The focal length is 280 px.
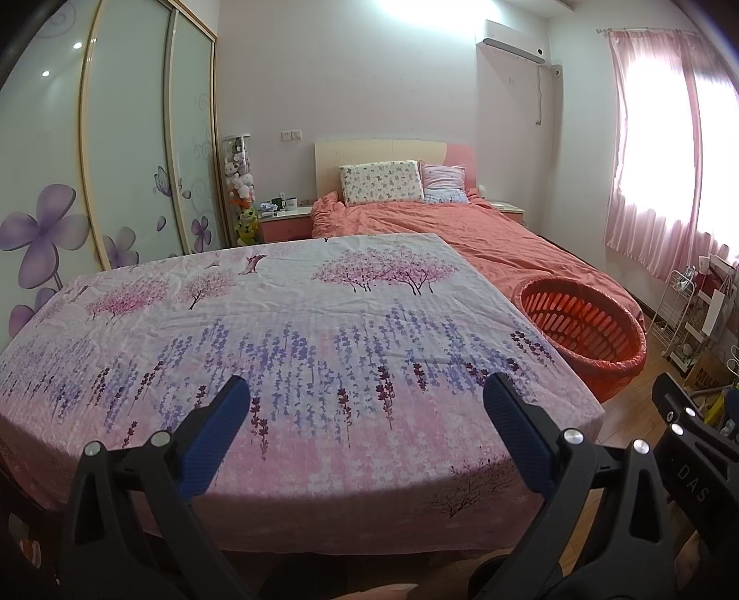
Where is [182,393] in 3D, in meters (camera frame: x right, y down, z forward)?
(-0.197, 0.097, 0.244)

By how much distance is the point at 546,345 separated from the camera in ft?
0.978

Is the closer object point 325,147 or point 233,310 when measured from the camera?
point 233,310

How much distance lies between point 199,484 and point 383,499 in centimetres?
15.9

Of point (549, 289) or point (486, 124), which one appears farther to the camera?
point (486, 124)

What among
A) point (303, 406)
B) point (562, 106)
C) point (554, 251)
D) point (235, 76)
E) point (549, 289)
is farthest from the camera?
point (562, 106)

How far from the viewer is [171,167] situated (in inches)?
50.11

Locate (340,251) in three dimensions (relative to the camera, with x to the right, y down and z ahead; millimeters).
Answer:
(-56, -103, 578)

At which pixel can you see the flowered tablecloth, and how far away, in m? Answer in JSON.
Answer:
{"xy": [276, 324], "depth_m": 0.358}

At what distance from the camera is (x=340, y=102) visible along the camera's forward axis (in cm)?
197.8

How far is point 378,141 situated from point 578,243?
2264 millimetres

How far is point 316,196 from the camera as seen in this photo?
2353mm

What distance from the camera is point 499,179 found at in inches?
100.03

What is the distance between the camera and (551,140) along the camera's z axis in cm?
234.6

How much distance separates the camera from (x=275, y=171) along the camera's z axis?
7.148 ft

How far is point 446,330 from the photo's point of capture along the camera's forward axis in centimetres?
34.2

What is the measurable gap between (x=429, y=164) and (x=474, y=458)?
2.474 m

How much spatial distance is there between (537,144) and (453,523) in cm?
342.6
